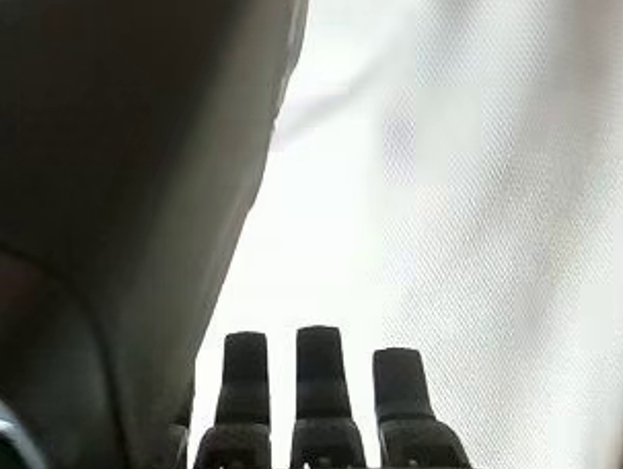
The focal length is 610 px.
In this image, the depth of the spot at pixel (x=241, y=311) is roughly 49.1 cm.
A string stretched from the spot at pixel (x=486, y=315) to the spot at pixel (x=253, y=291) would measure 16.8 cm.
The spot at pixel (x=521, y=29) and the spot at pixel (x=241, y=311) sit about 26.4 cm from each other.
